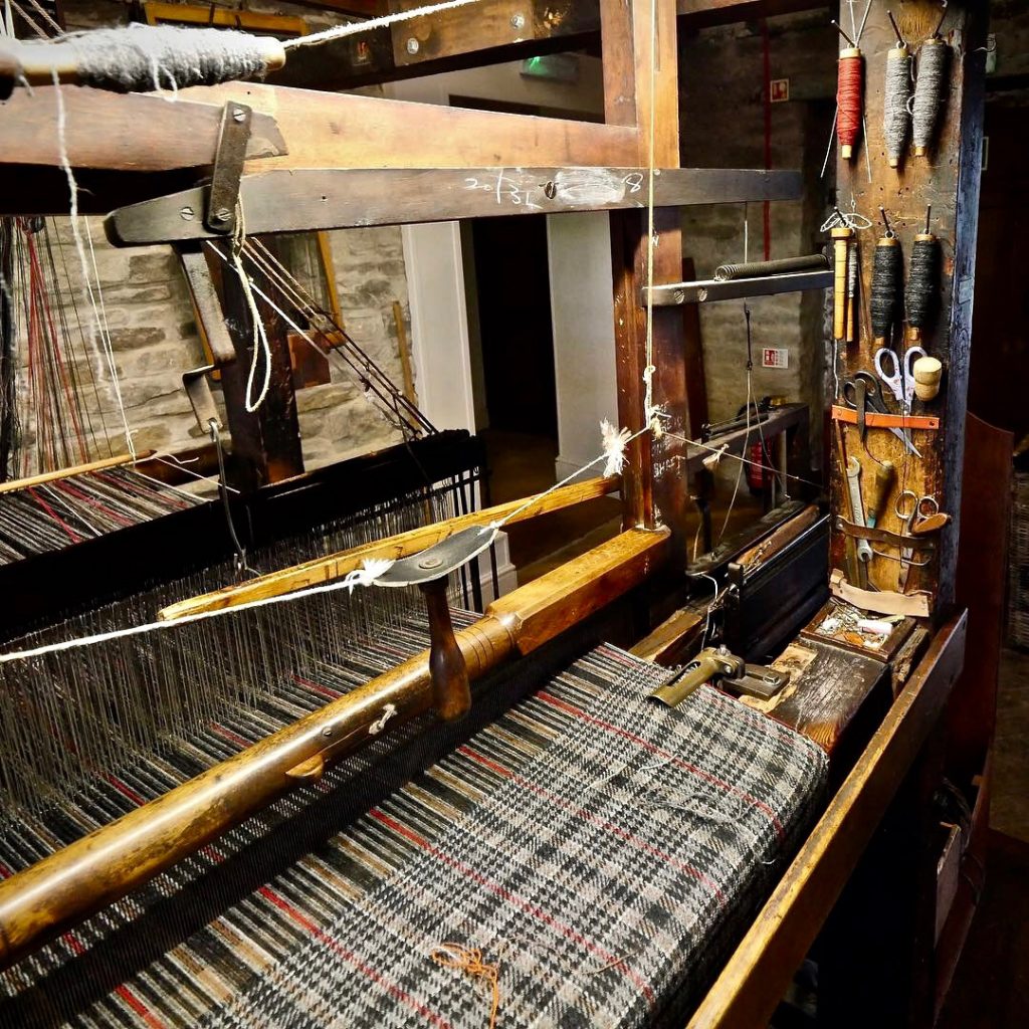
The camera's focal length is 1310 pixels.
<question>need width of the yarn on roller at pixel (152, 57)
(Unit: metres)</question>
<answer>0.05</answer>
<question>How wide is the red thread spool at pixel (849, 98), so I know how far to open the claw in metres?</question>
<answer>0.03</answer>
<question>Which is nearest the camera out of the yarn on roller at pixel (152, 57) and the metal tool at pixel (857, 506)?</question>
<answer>yarn on roller</answer>
